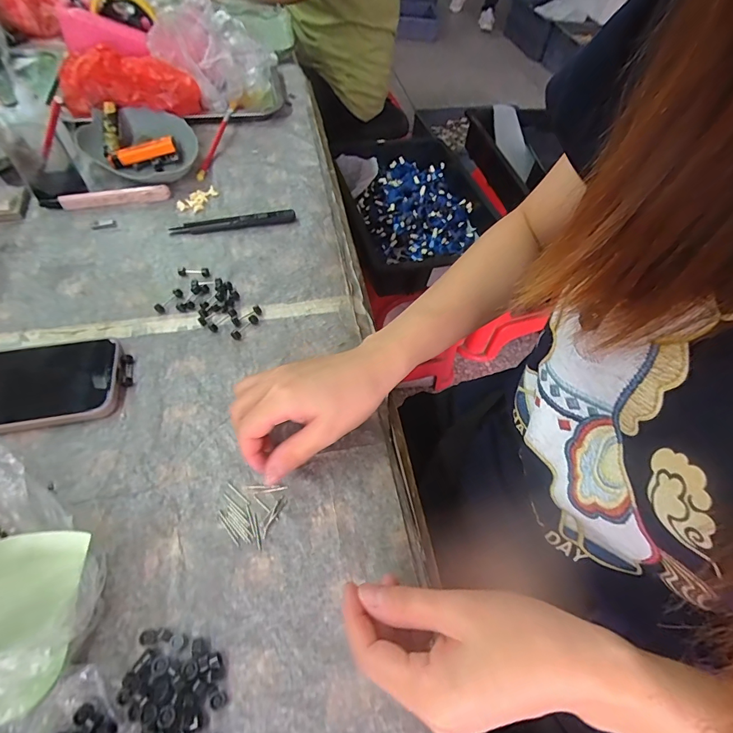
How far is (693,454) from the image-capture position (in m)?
0.170

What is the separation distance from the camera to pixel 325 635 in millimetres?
252

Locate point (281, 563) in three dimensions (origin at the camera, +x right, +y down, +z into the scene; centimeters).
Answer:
(-5.7, 13.2, 27.4)

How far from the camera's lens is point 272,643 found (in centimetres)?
24.8

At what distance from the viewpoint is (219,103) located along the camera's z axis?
22.05 inches

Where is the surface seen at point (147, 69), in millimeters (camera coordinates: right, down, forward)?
(-282, -384, 527)

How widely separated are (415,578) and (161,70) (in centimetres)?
66.6

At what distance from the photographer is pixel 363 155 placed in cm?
95.1

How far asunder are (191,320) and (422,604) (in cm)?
31.0

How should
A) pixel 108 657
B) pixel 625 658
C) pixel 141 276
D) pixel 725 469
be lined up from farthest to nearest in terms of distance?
pixel 141 276 → pixel 108 657 → pixel 625 658 → pixel 725 469

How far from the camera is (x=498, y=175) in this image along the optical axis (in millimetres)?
1009

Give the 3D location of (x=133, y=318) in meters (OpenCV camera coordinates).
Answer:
(-0.220, -0.046, 0.386)

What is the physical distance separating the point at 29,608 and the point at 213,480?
117 mm

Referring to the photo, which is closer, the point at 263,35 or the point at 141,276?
the point at 141,276

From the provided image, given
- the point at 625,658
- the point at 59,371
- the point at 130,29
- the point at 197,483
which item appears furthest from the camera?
the point at 130,29

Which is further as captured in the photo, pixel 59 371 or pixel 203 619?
pixel 59 371

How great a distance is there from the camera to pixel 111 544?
0.274 metres

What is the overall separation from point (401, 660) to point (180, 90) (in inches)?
25.92

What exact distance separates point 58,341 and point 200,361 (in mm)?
131

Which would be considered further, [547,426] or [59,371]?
[59,371]

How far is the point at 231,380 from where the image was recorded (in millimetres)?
353

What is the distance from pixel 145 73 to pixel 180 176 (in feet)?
0.541

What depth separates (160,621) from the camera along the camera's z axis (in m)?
0.252
